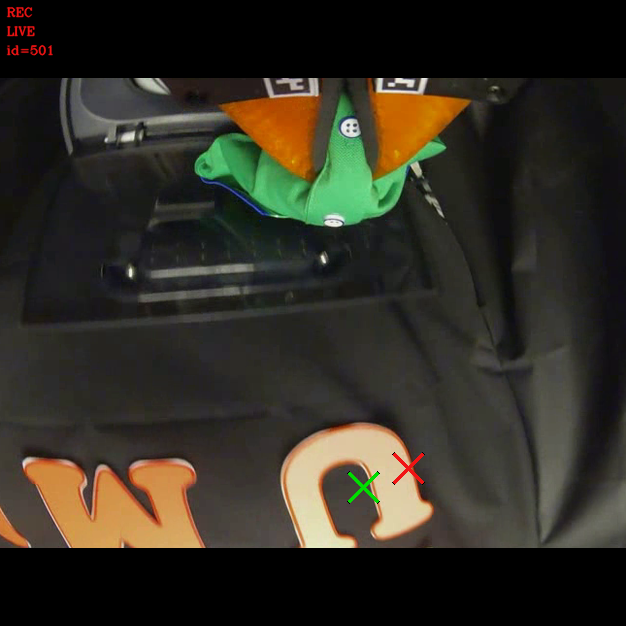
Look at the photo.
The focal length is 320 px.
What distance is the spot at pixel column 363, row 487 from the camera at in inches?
21.4 inches
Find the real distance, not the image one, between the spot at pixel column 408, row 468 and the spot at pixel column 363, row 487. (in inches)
4.5 inches
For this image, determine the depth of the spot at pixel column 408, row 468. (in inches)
23.1 inches
